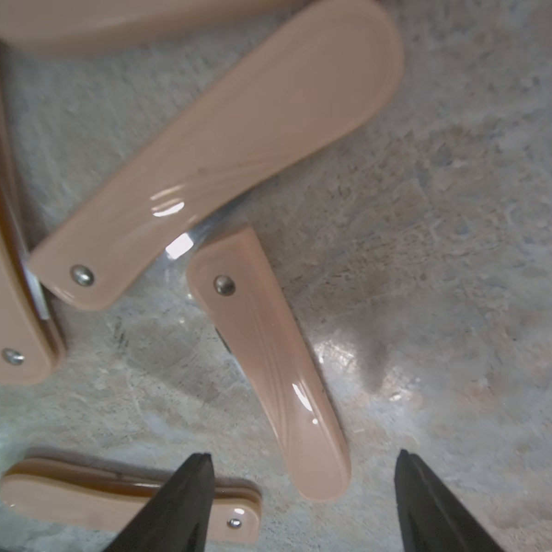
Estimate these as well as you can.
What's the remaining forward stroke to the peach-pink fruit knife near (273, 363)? approx. 1.3 cm
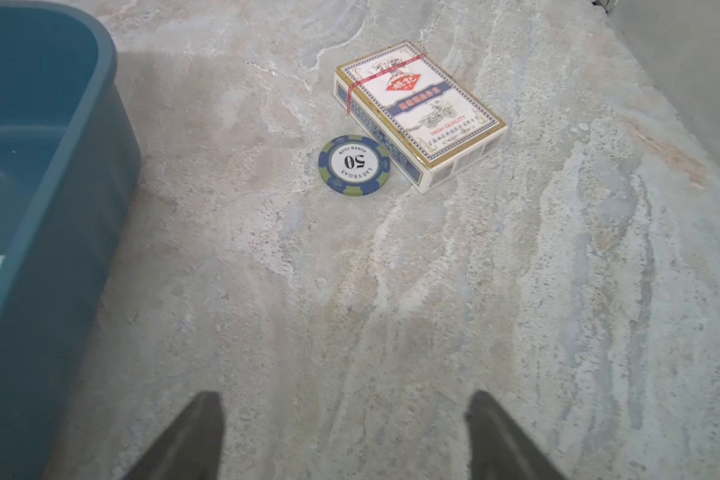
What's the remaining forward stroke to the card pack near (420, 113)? approx. 14.3 cm
